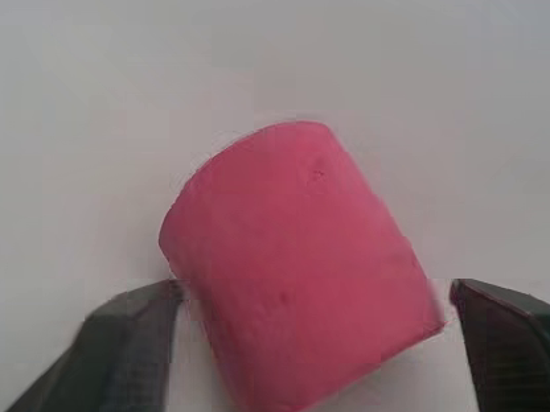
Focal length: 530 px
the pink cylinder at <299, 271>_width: 0.042 meters.
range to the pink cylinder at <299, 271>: 0.091 meters.
